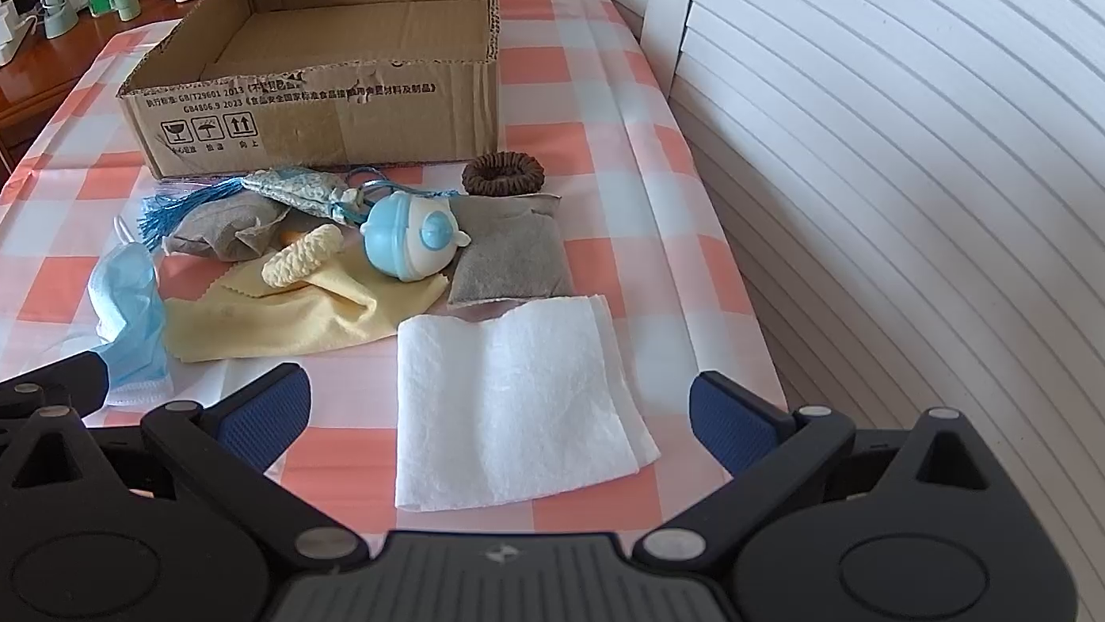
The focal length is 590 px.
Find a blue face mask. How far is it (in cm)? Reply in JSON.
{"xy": [127, 306], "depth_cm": 25.0}
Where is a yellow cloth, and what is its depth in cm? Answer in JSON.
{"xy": [348, 302], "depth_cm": 29.6}
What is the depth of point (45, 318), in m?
0.295
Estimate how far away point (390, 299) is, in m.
0.300
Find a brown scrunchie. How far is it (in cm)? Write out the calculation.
Pixel: (506, 173)
Endpoints: (462, 174), (543, 174)
Span in pixels = 543 - 462 = 81 px
Actual span ≈ 5.0 cm
Distance = focal length * actual span / span in pixels = 590 * 5.0 / 81 = 36.4 cm
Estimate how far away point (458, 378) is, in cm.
27.0
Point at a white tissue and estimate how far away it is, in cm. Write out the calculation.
Pixel: (515, 406)
Endpoints: (397, 418), (627, 387)
Span in pixels = sqrt((627 - 397)^2 + (418 - 387)^2) = 232 px
Actual span ≈ 10.8 cm
Distance = focal length * actual span / span in pixels = 590 * 10.8 / 232 = 27.5 cm
